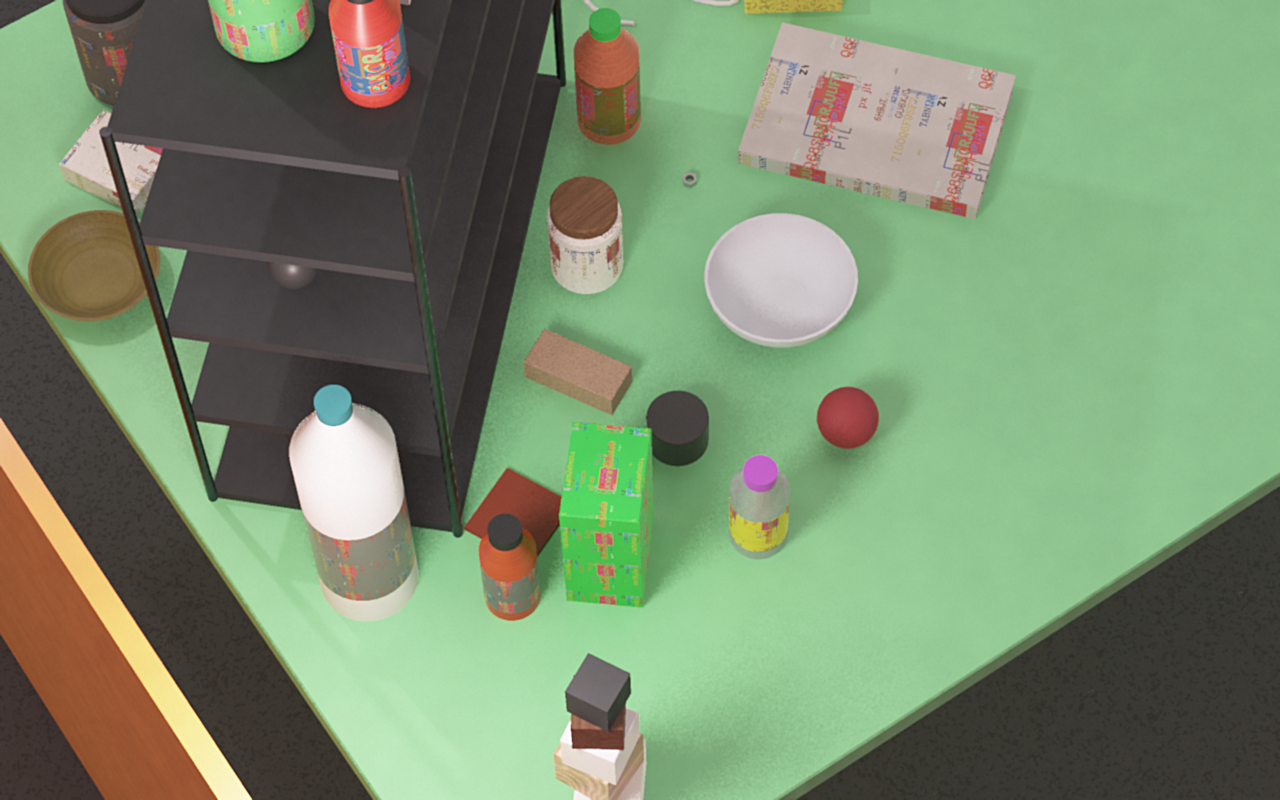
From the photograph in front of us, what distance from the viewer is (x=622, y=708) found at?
7.785ft

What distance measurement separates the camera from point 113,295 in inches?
110.50

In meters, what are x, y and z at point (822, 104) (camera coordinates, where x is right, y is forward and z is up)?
(0.177, 2.885, 0.287)

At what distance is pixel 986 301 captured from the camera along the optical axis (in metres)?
2.792

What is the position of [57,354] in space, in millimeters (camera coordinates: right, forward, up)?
(-735, 3750, 57)

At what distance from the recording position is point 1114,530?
2.667 m

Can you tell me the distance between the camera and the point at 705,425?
8.796 ft

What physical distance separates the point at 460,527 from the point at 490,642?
111mm

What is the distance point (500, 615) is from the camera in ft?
8.617

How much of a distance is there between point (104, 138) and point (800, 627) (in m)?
0.787

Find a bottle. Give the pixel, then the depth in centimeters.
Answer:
(607, 80), 280.0 centimeters

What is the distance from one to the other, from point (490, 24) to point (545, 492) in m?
0.424

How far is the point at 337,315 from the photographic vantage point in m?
2.453

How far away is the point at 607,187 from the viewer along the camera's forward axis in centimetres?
273.5

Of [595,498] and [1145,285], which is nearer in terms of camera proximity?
[595,498]

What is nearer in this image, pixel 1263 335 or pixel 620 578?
pixel 620 578

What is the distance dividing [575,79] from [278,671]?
3.274 feet

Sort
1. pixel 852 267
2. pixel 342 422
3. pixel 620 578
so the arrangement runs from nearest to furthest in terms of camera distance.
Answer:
pixel 342 422 → pixel 620 578 → pixel 852 267
